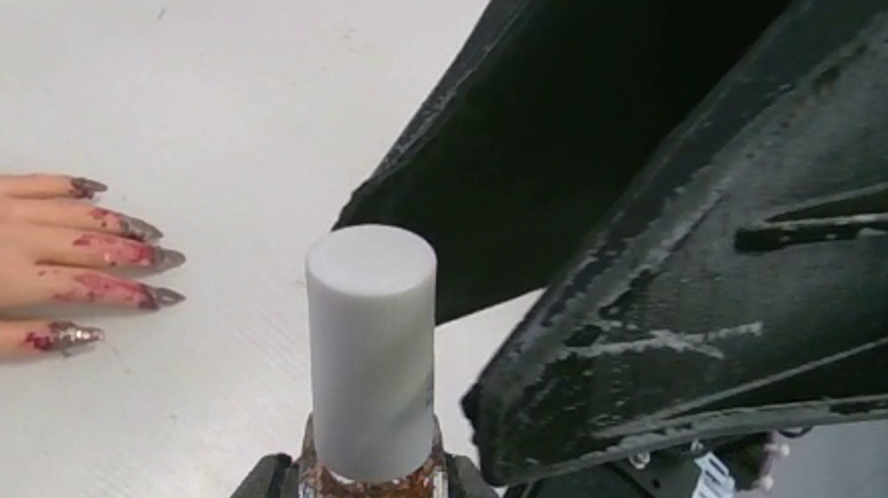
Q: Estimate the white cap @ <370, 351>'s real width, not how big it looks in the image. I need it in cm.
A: 1.5 centimeters
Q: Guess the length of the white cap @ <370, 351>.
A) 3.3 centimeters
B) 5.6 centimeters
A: A) 3.3 centimeters
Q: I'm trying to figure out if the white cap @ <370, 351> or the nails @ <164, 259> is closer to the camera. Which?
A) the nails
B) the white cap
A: B) the white cap
